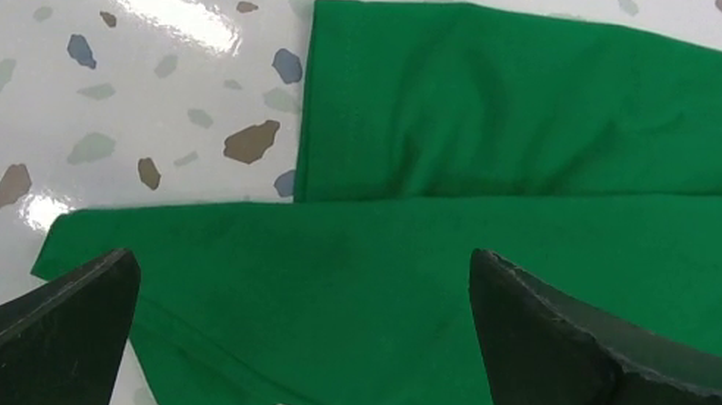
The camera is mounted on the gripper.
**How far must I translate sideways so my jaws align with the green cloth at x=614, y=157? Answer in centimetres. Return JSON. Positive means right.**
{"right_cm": 14.2}

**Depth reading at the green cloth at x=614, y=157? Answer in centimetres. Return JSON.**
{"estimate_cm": 26.9}

